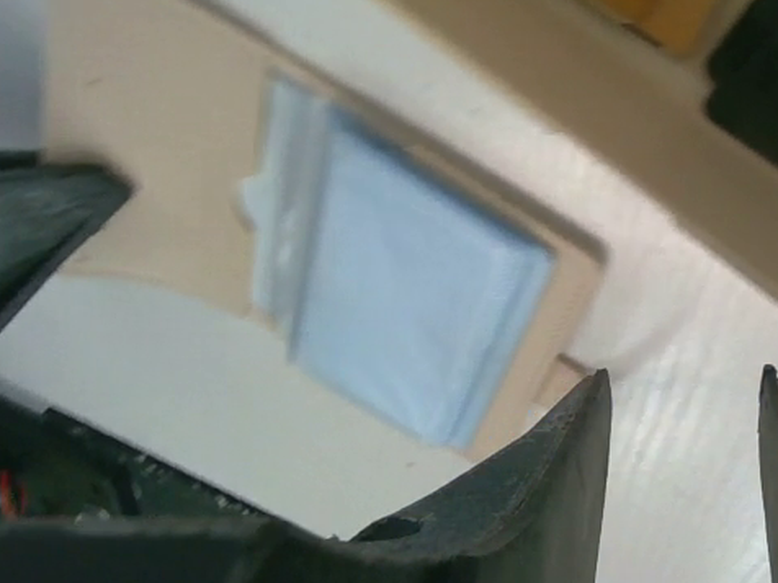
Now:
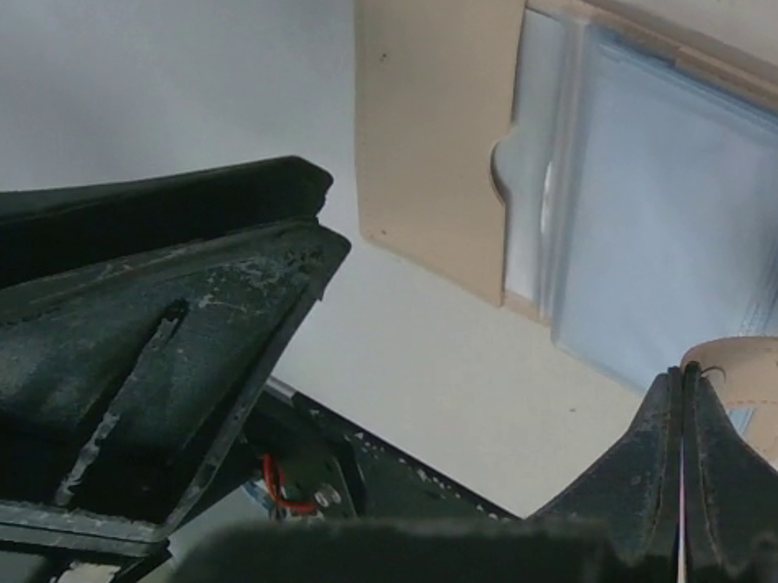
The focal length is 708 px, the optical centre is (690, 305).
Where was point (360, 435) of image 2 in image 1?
[140, 458]
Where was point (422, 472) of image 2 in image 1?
[221, 499]
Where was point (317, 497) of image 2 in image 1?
[81, 520]
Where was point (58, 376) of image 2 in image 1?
out of view
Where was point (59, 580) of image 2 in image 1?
out of view
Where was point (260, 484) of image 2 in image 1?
out of view
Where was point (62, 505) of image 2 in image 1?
moved
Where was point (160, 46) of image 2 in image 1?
out of view
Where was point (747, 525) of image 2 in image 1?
on the gripper
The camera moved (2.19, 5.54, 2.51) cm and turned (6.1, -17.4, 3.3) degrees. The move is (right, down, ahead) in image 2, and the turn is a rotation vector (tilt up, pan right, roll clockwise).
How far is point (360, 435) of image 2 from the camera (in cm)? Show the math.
Same point in image 1: (140, 458)
Lens distortion: too large to triangulate
Depth ≈ 34.2 cm
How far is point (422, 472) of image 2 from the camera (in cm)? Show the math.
Same point in image 1: (221, 499)
Lens distortion: small
Corrected for the turn = (221, 499) rotated by (-6.1, 17.4, -3.3) degrees = (487, 570)
Disparity in y = 570 - 472 = 98 px
Pixels from centre = 570 - 305 = 265 px
Depth = (focal length × move down - pixels from centre × move ahead) / disparity = (708 × 5.54 - 265 × 2.51) / 98 = (3922.32 - 665.15) / 98 = 3257.17 / 98 = 33.2 cm
